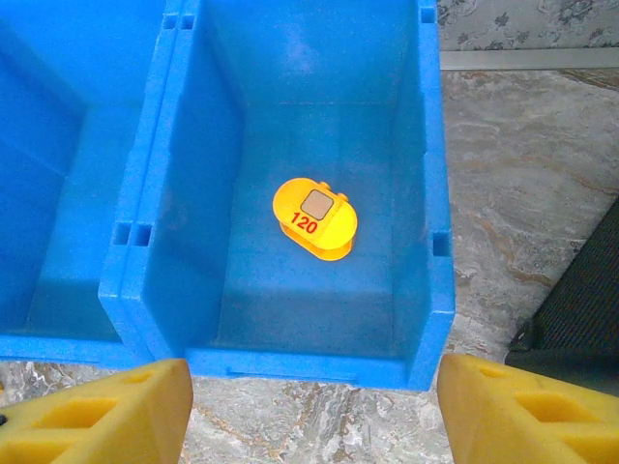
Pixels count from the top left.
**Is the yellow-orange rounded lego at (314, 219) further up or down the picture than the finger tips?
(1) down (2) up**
2

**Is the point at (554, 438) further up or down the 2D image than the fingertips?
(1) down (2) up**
1

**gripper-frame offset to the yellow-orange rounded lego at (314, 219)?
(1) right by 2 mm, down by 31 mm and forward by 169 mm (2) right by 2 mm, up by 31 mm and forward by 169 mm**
1

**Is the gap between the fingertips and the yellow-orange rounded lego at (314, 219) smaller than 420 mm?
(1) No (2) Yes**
2

